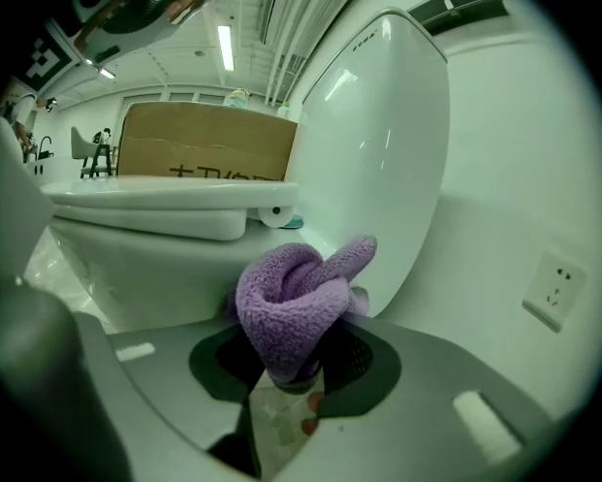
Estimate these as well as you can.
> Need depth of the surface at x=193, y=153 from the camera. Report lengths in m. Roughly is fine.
0.33
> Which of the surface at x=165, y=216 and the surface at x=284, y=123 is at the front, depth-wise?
surface at x=165, y=216
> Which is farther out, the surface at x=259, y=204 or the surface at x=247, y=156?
surface at x=247, y=156
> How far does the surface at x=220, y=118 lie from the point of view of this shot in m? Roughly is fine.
0.31
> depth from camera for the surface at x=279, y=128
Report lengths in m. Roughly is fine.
0.38
